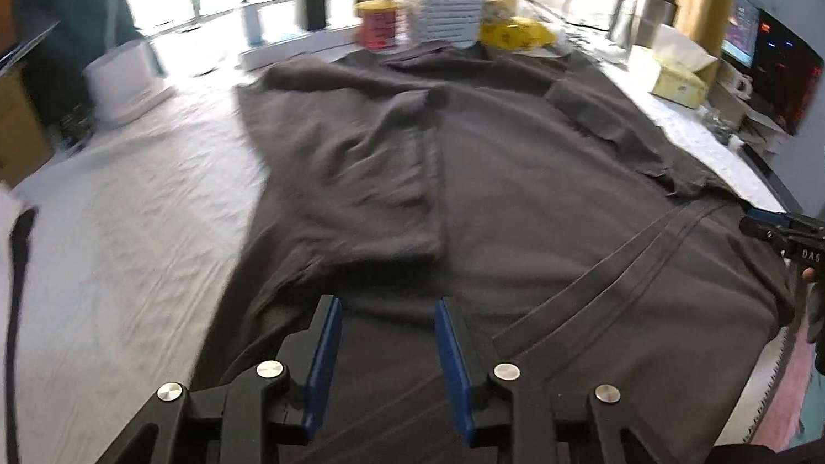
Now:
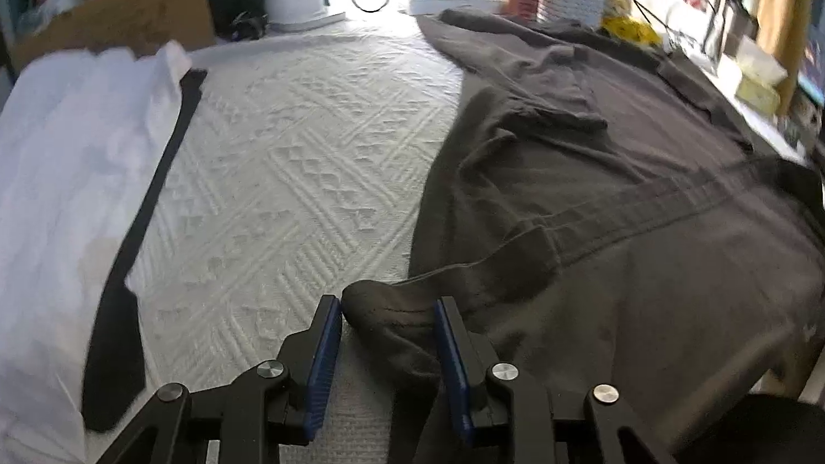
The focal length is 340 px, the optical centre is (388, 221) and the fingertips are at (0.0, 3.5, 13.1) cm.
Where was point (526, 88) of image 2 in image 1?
[336, 198]
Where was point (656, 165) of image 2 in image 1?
[526, 288]
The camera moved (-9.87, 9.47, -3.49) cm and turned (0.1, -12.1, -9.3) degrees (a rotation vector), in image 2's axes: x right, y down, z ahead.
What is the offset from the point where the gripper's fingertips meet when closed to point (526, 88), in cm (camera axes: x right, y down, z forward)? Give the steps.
In image 1: (336, 198)
Lens distortion: too large to triangulate
Estimated depth ≈ 25.7 cm
Right of the camera ≈ 11.7 cm
Down from the camera ≈ -11.3 cm
Offset = (right, down, depth) - fingertips = (11.7, -11.3, 25.7) - (0.0, 3.5, 13.1) = (11.7, -14.8, 12.6) cm
If I closed now, would that point be between the fingertips? no
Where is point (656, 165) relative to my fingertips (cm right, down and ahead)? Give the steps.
In image 1: (526, 288)
Lens distortion: too large to triangulate
Estimated depth ≈ 19.4 cm
Right of the camera ≈ 20.2 cm
Down from the camera ≈ -4.2 cm
Offset = (right, down, depth) - fingertips = (20.2, -4.2, 19.4) - (0.0, 3.5, 13.1) = (20.2, -7.7, 6.3) cm
If I closed now, would that point be between the fingertips? no
